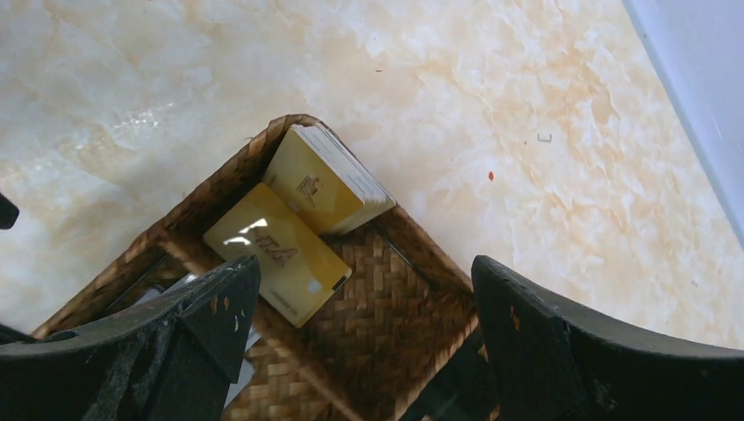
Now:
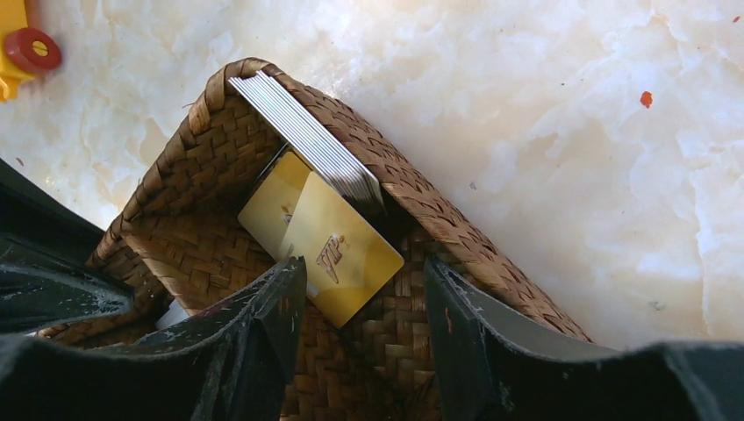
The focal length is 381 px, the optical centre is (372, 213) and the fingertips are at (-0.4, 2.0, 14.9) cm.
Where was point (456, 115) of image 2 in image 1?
[391, 169]
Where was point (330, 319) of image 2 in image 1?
[289, 320]
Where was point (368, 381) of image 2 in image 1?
[320, 372]
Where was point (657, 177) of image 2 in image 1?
[496, 220]
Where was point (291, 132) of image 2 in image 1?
[341, 170]
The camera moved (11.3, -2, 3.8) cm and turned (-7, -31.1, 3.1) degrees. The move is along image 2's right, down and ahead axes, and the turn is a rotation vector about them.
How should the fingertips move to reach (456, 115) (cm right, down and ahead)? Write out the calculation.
In image 1: (391, 169)
Lens distortion: small
Without the rotation = (391, 169) rotated by (7, 31.1, -3.1) degrees = (628, 98)
Disparity in x = 628 - 456 = 172 px
Pixels from centre = 628 - 372 = 256 px
Depth = (focal length * move right - pixels from centre * move ahead) / disparity = (381 * 11.3 - 256 * 3.8) / 172 = (4305.3 - 972.8) / 172 = 3332.5 / 172 = 19.4 cm
Right of the camera = (x - centre x) * depth / focal length = (456 - 372) * 19.4 / 381 = 4.3 cm
Down from the camera = (y - centre y) * depth / focal length = (115 - 213) * 19.4 / 381 = -5.0 cm
From the fingertips = (right, down, depth) - fingertips = (4.3, -5.0, 19.4) - (-0.4, 2.0, 14.9) = (4.7, -7.0, 4.5) cm
Between the fingers? no
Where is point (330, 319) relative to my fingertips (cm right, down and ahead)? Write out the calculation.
In image 1: (289, 320)
Lens distortion: small
Without the rotation = (289, 320) rotated by (7, 31.1, -3.1) degrees = (506, 272)
Disparity in x = 506 - 330 = 176 px
Pixels from centre = 506 - 372 = 134 px
Depth = (focal length * move right - pixels from centre * move ahead) / disparity = (381 * 11.3 - 134 * 3.8) / 176 = (4305.3 - 509.2) / 176 = 3796.1 / 176 = 21.6 cm
Right of the camera = (x - centre x) * depth / focal length = (330 - 372) * 21.6 / 381 = -2.4 cm
Down from the camera = (y - centre y) * depth / focal length = (319 - 213) * 21.6 / 381 = 6.0 cm
From the fingertips = (right, down, depth) - fingertips = (-2.4, 6.0, 21.6) - (-0.4, 2.0, 14.9) = (-2.0, 4.0, 6.7) cm
Between the fingers? no
